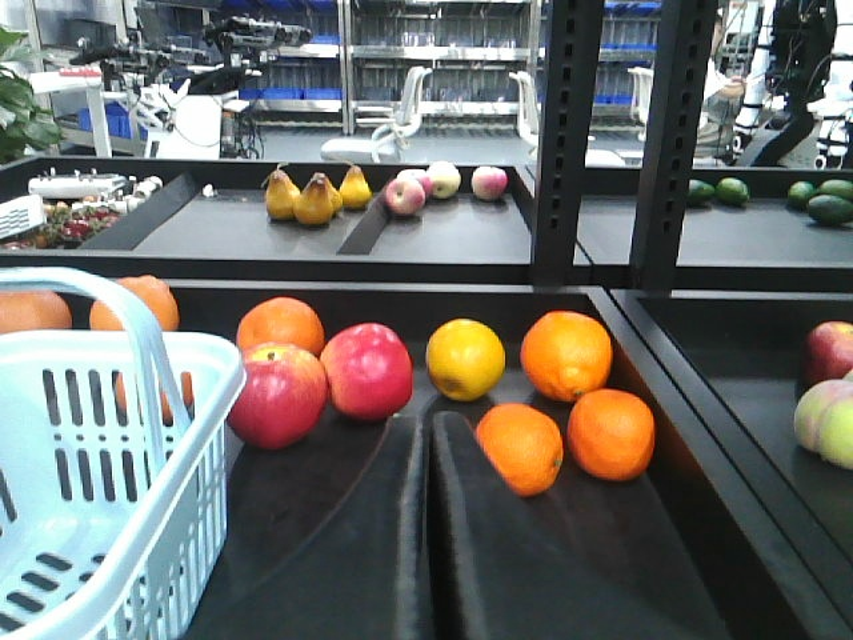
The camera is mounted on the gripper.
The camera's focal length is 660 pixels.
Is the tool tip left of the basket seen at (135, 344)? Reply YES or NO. NO
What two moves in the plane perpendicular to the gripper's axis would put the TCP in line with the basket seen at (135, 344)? left: 0.141 m, then down: 0.061 m
